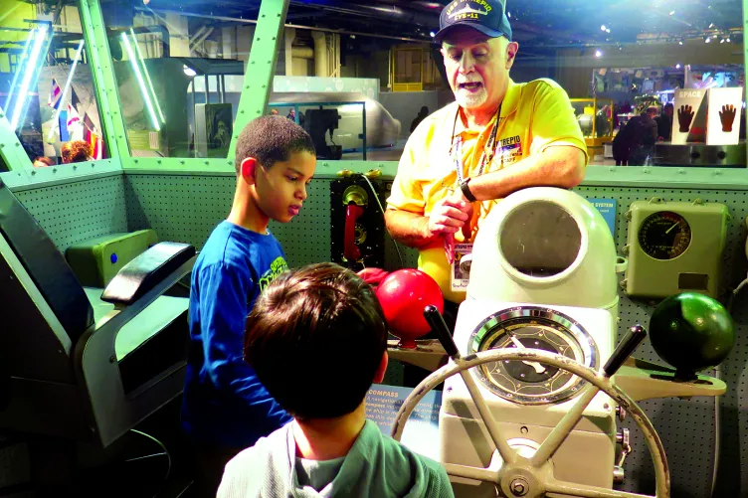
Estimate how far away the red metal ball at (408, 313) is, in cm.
166.9
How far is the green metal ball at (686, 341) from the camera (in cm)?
156.6
